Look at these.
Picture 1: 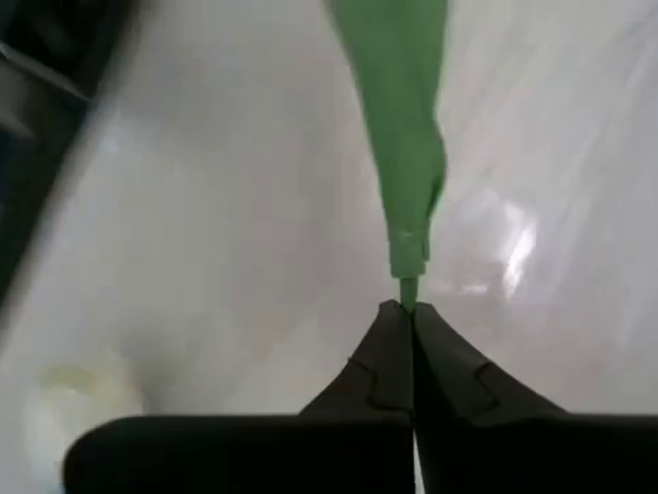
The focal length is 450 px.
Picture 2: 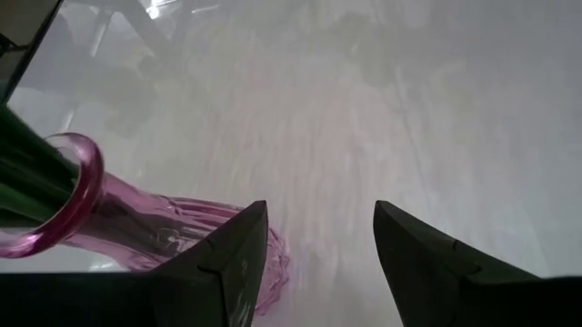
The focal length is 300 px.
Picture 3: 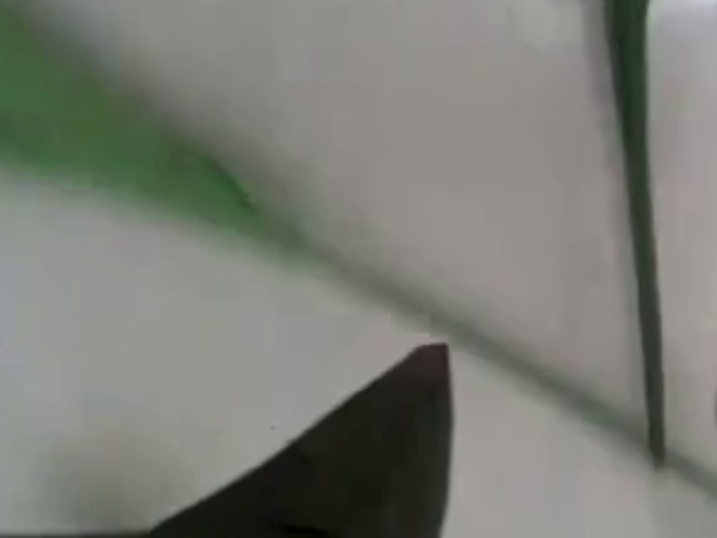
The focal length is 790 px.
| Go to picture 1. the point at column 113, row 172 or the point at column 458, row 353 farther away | The point at column 113, row 172 |
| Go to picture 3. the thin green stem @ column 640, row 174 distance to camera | 177 millimeters |
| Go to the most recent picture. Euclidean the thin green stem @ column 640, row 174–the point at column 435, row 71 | 54 millimeters |
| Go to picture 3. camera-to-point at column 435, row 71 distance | 174 millimeters |
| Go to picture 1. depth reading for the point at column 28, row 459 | 182 millimeters |
